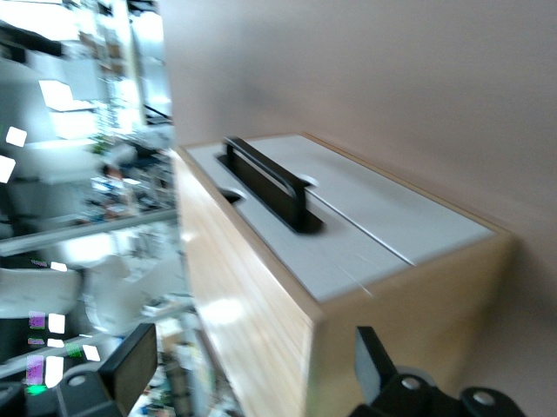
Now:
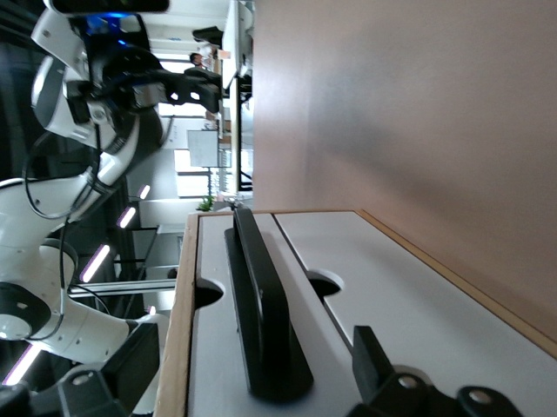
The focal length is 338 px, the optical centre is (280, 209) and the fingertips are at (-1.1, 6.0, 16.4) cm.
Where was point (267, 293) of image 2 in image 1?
[293, 183]
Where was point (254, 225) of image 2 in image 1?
[250, 146]
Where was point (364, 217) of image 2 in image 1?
[307, 137]
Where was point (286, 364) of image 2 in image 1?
[307, 218]
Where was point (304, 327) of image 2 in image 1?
[307, 204]
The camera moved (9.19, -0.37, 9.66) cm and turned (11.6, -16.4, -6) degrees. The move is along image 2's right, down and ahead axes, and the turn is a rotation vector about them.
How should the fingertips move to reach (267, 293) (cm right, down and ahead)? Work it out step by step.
Match in image 1: (293, 183)
Lens distortion: small
Corrected for the turn = (293, 183) rotated by (-11.6, 16.4, 6) degrees = (393, 259)
Parallax in x = 393 - 267 = 126 px
Pixels from centre = 393 - 280 = 113 px
Depth = (focal length × move right - pixels from centre × move ahead) / parallax = (338 × 9.19 - 113 × 9.66) / 126 = (3106.22 - 1091.58) / 126 = 2014.64 / 126 = 16.0 cm
Right of the camera = (x - centre x) × depth / focal length = (267 - 280) × 16.0 / 338 = -0.6 cm
Down from the camera = (y - centre y) × depth / focal length = (293 - 209) × 16.0 / 338 = 4.0 cm
Offset = (right, down, depth) - fingertips = (-0.6, 4.0, 16.0) - (-1.1, 6.0, 16.4) = (0.5, -2.0, -0.4) cm
Between the fingers? no
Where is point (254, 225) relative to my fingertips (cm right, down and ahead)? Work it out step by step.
Match in image 1: (250, 146)
Lens distortion: small
Corrected for the turn = (250, 146) rotated by (-11.6, 16.4, 6) degrees = (351, 217)
Parallax in x = 351 - 254 = 97 px
Pixels from centre = 351 - 280 = 71 px
Depth = (focal length × move right - pixels from centre × move ahead) / parallax = (338 × 9.19 - 71 × 9.66) / 97 = (3106.22 - 685.86) / 97 = 2420.36 / 97 = 25.0 cm
Right of the camera = (x - centre x) × depth / focal length = (254 - 280) × 25.0 / 338 = -1.9 cm
Down from the camera = (y - centre y) × depth / focal length = (225 - 209) × 25.0 / 338 = 1.2 cm
Offset = (right, down, depth) - fingertips = (-1.9, 1.2, 25.0) - (-1.1, 6.0, 16.4) = (-0.8, -4.8, 8.6) cm
Between the fingers? no
